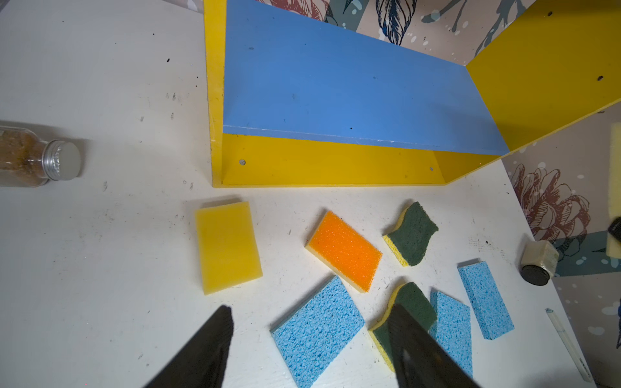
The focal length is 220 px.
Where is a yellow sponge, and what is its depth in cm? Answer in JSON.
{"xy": [229, 246], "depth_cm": 28.0}
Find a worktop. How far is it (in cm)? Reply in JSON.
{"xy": [101, 268], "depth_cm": 25.1}
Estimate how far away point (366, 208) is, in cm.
41.8
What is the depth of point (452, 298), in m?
0.391
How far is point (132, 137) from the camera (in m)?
0.315
